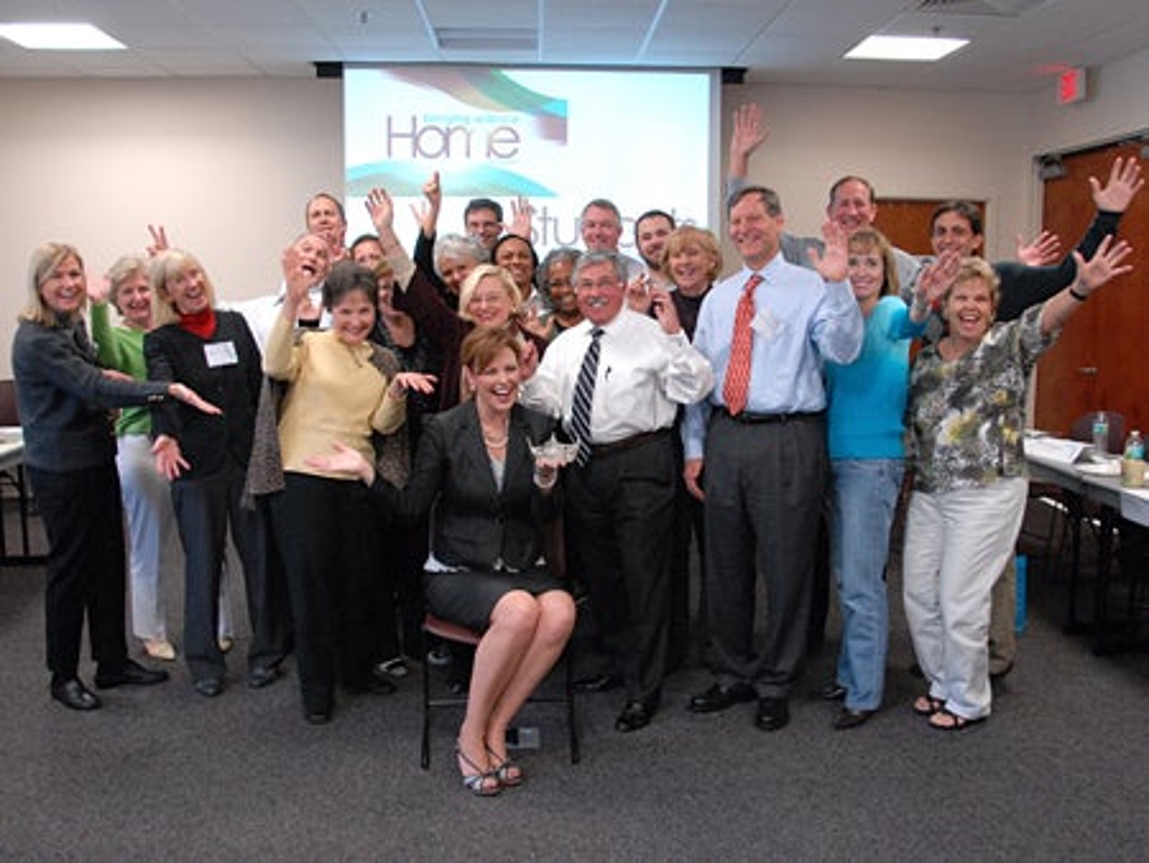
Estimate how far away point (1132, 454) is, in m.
3.632
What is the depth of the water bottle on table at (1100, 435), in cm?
436.7
